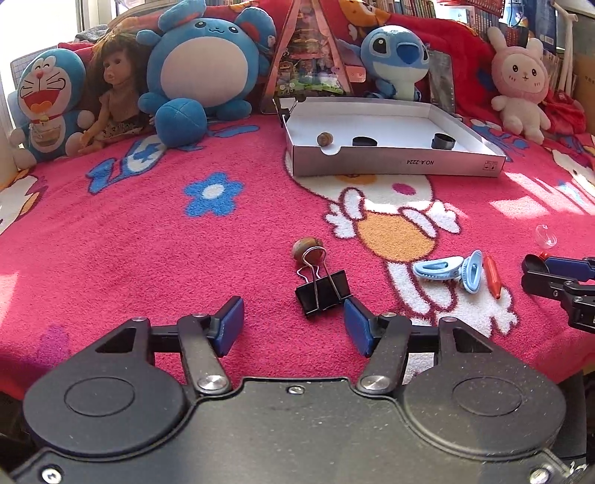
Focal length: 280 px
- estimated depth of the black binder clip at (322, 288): 16.9 cm
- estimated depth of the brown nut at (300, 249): 19.7 cm
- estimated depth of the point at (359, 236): 22.4 cm
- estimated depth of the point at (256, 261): 20.5 cm
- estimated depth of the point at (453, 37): 46.2 cm
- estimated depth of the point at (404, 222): 23.8 cm
